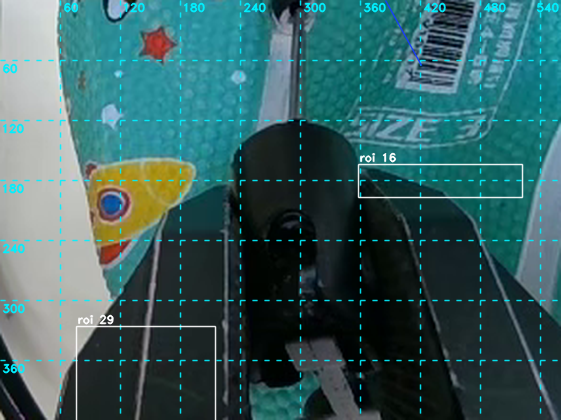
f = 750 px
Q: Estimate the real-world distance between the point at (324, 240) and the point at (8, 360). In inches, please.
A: 4.0 in
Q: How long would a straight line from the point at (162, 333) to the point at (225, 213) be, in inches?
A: 0.9 in
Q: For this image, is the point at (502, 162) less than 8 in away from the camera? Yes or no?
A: yes
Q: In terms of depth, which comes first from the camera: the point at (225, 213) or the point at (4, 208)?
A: the point at (225, 213)
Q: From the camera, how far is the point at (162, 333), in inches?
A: 2.7 in
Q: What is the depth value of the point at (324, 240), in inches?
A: 3.4 in
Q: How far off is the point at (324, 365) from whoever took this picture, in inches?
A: 3.4 in
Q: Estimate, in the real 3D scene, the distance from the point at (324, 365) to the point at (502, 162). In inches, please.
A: 2.3 in
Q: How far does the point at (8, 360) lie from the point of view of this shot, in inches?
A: 6.3 in
